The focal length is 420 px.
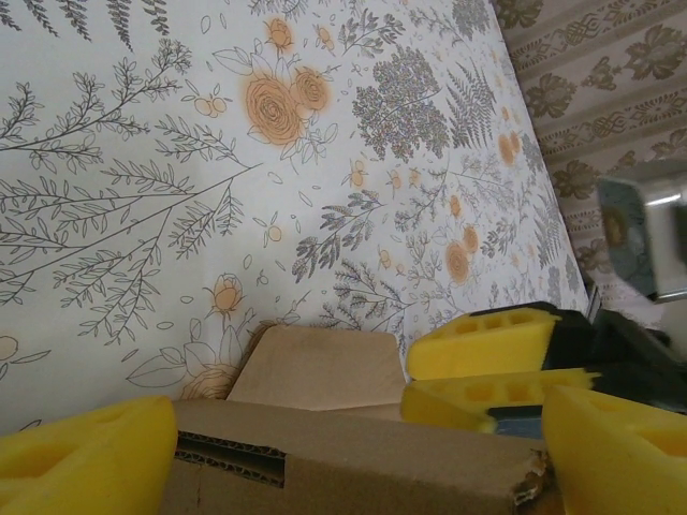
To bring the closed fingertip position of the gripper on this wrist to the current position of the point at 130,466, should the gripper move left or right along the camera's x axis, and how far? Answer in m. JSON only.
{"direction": "left", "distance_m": 0.042}

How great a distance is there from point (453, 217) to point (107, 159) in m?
0.30

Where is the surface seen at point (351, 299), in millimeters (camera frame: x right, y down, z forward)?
(3, 28, 279)

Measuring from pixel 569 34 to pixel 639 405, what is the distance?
672 mm

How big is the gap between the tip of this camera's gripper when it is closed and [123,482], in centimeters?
4.7

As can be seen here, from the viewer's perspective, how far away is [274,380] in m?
0.22

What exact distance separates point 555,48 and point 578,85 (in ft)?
0.21

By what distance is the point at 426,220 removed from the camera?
1.189ft

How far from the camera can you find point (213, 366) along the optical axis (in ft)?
0.66

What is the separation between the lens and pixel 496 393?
13.8 centimetres

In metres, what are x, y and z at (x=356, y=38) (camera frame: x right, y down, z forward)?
(0.008, -0.175, 0.330)

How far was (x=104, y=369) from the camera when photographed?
168 mm

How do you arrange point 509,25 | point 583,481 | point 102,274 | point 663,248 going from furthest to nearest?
point 509,25 > point 102,274 > point 663,248 > point 583,481

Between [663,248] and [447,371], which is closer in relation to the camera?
[663,248]

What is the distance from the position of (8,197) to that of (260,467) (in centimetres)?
13.8

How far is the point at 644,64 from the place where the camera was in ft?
1.83

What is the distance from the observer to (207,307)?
0.671 ft

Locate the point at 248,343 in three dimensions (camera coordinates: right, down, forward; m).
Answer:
(-0.051, 0.045, 0.218)

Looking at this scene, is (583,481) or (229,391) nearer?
(583,481)

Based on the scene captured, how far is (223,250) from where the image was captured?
216 millimetres

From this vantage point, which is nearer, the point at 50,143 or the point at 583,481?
the point at 583,481

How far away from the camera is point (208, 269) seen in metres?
0.21

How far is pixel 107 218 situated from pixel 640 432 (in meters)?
0.19

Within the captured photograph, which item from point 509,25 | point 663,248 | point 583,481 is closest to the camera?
point 583,481

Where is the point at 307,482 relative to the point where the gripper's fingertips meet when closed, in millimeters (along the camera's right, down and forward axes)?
(-11, 17, 1)

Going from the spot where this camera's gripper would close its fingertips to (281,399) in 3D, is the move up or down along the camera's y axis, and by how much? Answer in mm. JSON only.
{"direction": "down", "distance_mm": 39}

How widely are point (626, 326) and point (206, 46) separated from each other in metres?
0.24
